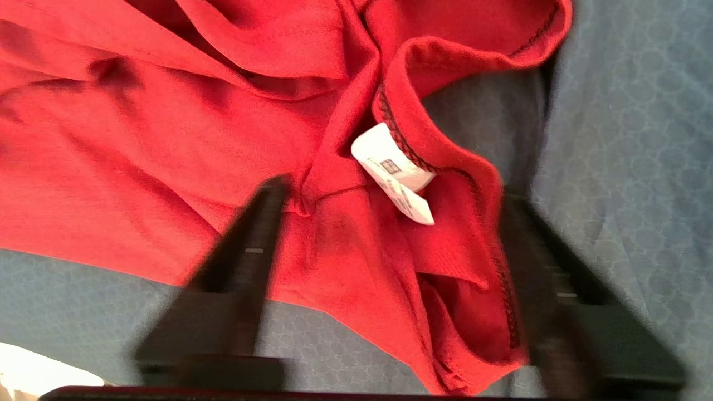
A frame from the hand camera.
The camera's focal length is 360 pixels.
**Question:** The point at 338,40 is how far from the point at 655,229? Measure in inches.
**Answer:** 4.9 inches

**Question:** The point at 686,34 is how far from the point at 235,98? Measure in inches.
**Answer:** 5.9 inches

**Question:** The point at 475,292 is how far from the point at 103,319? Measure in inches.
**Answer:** 7.7 inches

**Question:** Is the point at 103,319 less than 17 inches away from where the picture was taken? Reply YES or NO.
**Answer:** YES

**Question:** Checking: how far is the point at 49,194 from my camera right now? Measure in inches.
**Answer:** 6.5 inches

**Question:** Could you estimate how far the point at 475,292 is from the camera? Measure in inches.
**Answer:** 5.1 inches

